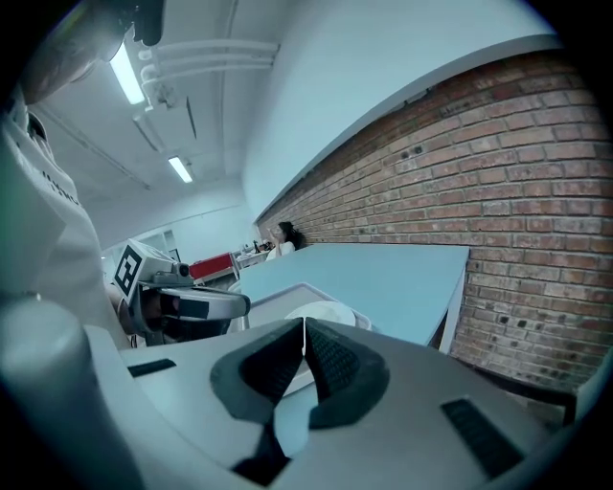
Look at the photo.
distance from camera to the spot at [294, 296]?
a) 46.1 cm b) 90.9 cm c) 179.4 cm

a) 46.1 cm

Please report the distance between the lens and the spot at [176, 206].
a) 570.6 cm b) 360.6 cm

b) 360.6 cm

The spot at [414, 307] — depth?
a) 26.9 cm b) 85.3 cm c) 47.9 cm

a) 26.9 cm

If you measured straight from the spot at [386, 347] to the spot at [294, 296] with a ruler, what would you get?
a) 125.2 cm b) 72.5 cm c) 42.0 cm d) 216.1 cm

c) 42.0 cm

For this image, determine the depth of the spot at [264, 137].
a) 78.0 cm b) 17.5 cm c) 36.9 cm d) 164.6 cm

d) 164.6 cm

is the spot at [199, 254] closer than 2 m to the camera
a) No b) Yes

a) No

